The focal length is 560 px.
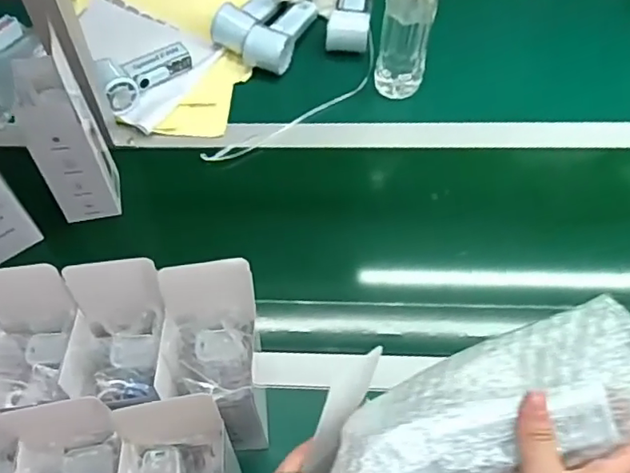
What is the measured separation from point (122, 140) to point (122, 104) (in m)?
0.050

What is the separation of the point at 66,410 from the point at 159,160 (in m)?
0.648

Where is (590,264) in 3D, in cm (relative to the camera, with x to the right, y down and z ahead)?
(58.1, 6.8, 126.7)

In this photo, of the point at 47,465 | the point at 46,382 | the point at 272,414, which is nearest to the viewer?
the point at 47,465

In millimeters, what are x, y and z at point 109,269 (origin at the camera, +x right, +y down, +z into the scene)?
(-155, 25, 412)

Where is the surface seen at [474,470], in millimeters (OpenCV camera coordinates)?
(93, 138, 326)

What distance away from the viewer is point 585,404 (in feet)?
1.083

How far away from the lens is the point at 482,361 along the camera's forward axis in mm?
361

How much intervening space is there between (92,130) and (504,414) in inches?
21.40

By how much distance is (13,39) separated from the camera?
87.4 cm

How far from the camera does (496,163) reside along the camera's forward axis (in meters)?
1.289

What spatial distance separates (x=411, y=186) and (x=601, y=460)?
1.003 metres

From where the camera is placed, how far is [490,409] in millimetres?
340

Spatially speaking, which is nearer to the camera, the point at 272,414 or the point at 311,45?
the point at 272,414

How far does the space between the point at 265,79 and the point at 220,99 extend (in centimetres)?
7.8

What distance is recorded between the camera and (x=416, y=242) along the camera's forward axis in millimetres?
1343

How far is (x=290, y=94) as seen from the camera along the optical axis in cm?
86.0

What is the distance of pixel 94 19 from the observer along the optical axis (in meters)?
0.900

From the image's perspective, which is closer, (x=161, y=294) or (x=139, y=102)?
(x=161, y=294)

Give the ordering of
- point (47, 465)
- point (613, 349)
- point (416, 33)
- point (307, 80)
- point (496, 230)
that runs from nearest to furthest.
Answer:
point (613, 349) < point (47, 465) < point (416, 33) < point (307, 80) < point (496, 230)

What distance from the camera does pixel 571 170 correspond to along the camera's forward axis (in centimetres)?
124.1
